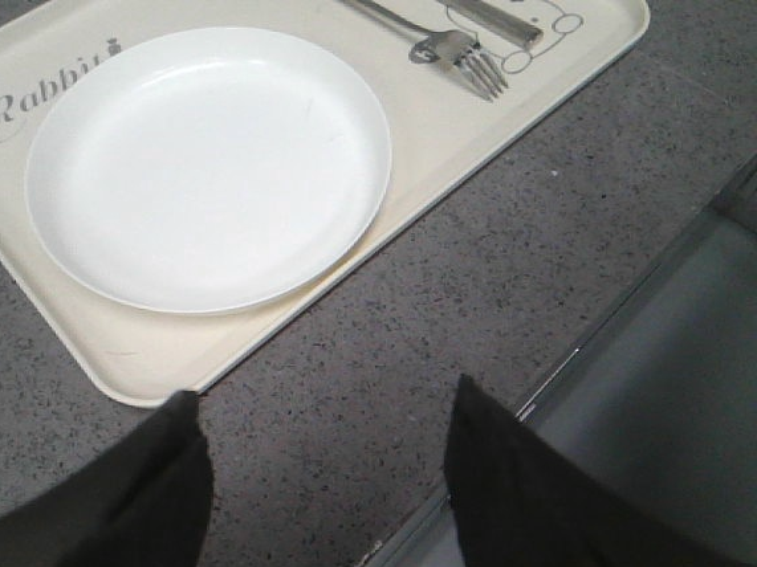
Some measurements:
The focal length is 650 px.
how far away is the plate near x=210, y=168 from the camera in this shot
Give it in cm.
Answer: 34.8 cm
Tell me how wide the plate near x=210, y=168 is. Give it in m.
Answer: 0.183 m
